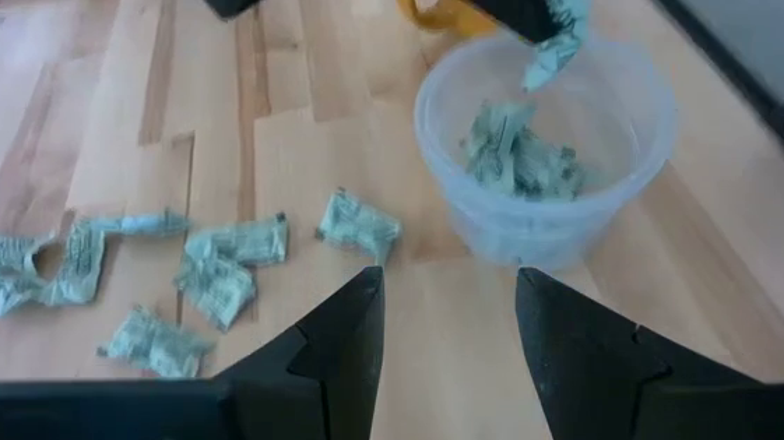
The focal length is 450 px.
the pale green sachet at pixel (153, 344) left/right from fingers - 5.7 in to the left
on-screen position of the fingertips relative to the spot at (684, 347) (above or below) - above
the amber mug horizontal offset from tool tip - 0.8 in to the right
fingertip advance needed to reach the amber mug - 10.3 in
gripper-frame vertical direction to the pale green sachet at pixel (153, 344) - down
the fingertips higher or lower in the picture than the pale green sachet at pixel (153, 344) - higher
